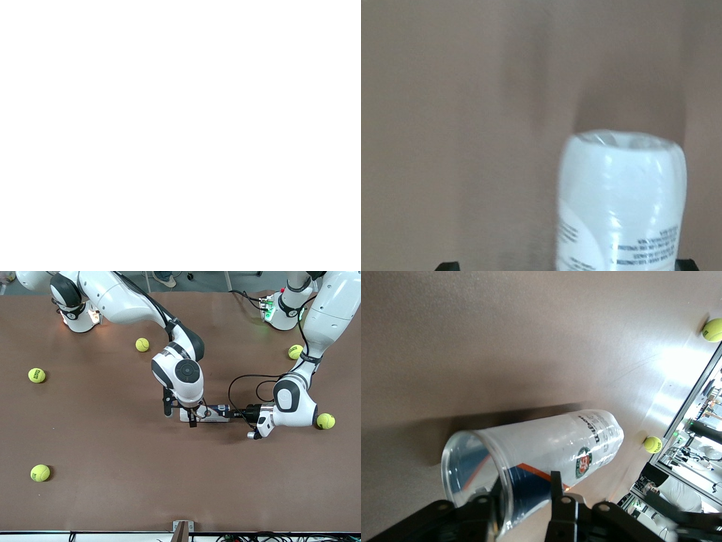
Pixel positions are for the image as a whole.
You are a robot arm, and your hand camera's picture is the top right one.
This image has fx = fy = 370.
vertical offset, wrist-cam image, gripper line to the can at pixel x=622, y=218
Answer in metres. Just the number. Positive means up.
Answer: 0.011
Does the can at pixel x=622, y=218 lie on the left-hand or right-hand side of the gripper?
Answer: right
Distance from the jaw tips to the can at pixel x=622, y=218 along the approach axis in metres? Just the number.
Answer: 0.031
